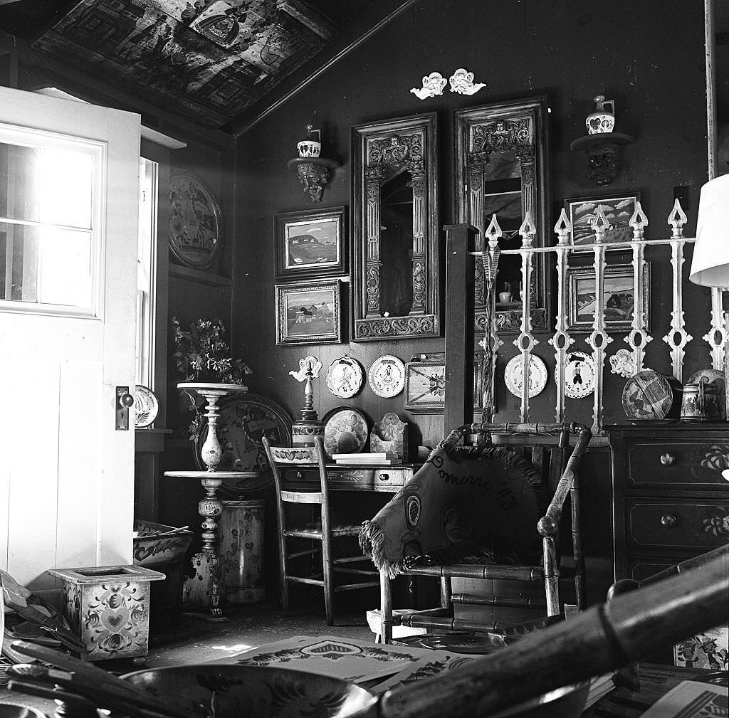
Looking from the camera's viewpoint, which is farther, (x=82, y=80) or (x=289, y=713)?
(x=82, y=80)

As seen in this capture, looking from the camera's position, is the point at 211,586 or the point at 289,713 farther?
the point at 211,586

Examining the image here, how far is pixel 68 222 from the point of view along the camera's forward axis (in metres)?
4.09

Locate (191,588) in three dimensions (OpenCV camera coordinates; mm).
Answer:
(-1045, 1382, 5270)

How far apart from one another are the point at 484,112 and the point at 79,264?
9.18 ft

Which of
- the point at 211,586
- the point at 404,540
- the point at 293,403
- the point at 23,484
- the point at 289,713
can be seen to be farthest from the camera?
the point at 293,403

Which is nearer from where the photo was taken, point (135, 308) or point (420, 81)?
point (135, 308)

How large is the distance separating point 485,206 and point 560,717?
17.1 ft

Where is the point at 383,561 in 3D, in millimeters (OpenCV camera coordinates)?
(67, 724, 3117)

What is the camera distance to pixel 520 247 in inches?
209

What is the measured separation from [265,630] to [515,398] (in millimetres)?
1995

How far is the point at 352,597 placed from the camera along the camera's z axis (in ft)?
18.4

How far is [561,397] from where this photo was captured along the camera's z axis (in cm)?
385

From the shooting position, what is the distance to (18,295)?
12.8 ft

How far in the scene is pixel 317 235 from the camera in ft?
19.8

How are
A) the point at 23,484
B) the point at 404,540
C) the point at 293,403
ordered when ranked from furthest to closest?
the point at 293,403
the point at 23,484
the point at 404,540

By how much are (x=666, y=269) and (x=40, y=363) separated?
339cm

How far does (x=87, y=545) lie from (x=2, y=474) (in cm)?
52

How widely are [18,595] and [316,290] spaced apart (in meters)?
3.09

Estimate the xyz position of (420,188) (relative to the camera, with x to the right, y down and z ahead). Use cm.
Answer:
(37, -112, 572)

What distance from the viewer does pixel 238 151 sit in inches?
255

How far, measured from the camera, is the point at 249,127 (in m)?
6.45

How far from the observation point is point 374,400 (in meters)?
5.79
